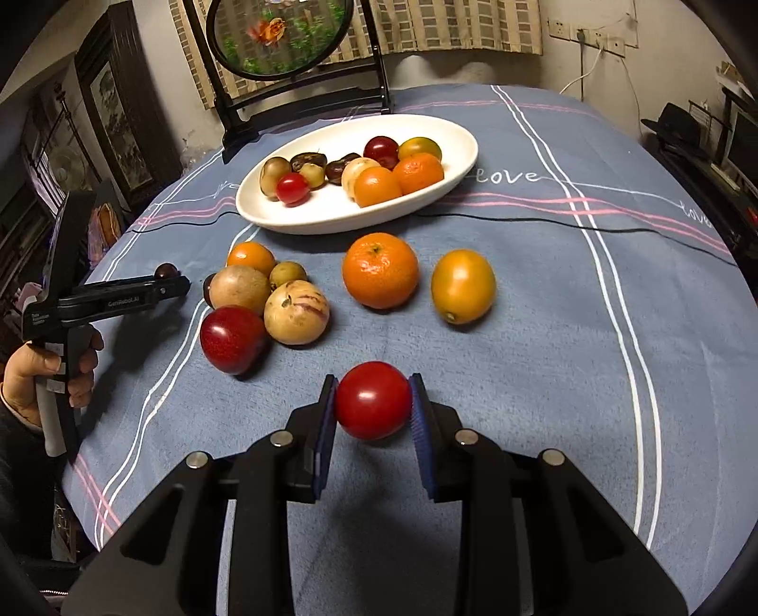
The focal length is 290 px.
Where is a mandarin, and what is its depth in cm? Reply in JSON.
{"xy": [380, 270], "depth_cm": 15.7}
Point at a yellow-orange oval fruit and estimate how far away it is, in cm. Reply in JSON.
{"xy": [463, 285], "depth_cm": 13.8}
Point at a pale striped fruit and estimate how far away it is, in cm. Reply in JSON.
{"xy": [296, 318], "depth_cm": 15.5}
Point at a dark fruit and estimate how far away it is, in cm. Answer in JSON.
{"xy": [167, 271], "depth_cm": 24.1}
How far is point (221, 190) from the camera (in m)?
0.35
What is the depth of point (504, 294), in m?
0.16
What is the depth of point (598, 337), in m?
0.13
